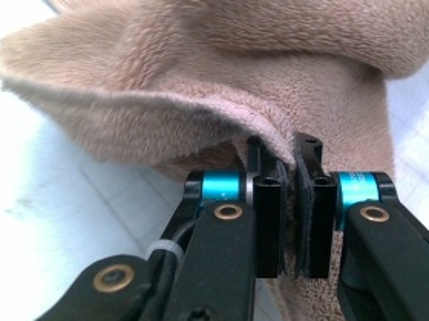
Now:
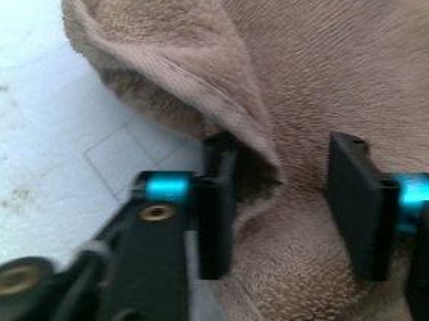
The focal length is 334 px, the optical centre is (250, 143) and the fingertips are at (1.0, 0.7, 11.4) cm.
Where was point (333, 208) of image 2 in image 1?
[295, 207]
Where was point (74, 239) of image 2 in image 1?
[72, 240]
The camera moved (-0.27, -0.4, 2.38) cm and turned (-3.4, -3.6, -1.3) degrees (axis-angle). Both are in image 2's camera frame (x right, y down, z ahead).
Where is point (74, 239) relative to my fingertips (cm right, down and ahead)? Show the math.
Same point in image 1: (72, 240)
Lens distortion: small
Corrected for the turn = (72, 240) rotated by (3.4, 3.6, 1.3) degrees = (99, 213)
Shift in y = 213 - 239 = -26 px
Pixels from centre = 213 - 143 = 70 px
Depth = (focal length * move down - pixels from centre * move ahead) / shift = (334 * (-0.4) - 70 * 2.38) / (-26) = (-133.6 - 166.6) / (-26) = -300.2 / (-26) = 11.5 cm
Right of the camera = (x - centre x) * depth / focal length = (74 - 250) * 11.5 / 334 = -6.1 cm
Down from the camera = (y - centre y) * depth / focal length = (239 - 143) * 11.5 / 334 = 3.3 cm
From the fingertips = (right, down, depth) - fingertips = (-6.1, 3.3, 11.5) - (1.0, 0.7, 11.4) = (-7.1, 2.6, 0.1) cm
Is that point where the fingertips would close? no
